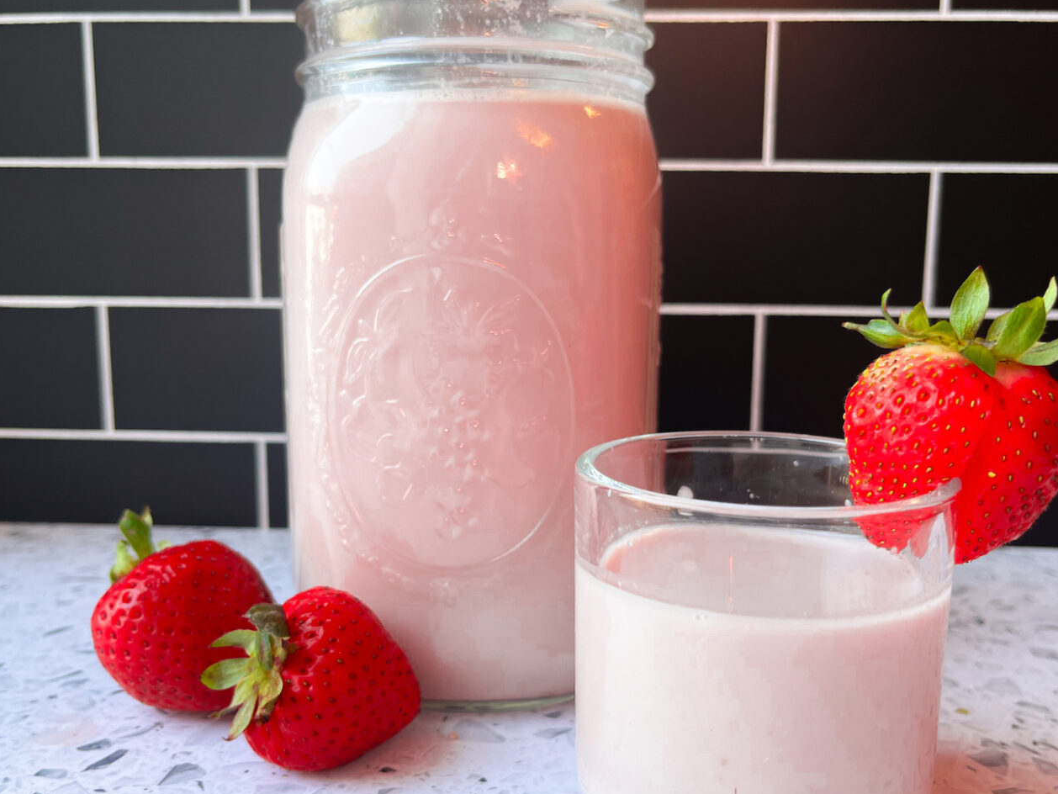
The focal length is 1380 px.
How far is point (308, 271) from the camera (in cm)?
33.5
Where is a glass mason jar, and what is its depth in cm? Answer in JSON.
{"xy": [466, 299], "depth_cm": 32.2}
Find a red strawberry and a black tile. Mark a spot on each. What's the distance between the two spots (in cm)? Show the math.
Red strawberry: at (963, 419), depth ≈ 26.5 cm
Black tile: at (949, 91), depth ≈ 44.6 cm
Difference in the image plane ≈ 11.8 cm
Depth difference = 44.6 - 26.5 = 18.1 cm
Distance = √(difference in the image plane² + depth difference²) = √(11.8² + 18.1²) = 21.6 cm
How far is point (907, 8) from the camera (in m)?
0.442
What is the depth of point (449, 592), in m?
0.335
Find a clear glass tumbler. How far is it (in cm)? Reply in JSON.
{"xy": [757, 658], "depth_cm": 26.0}
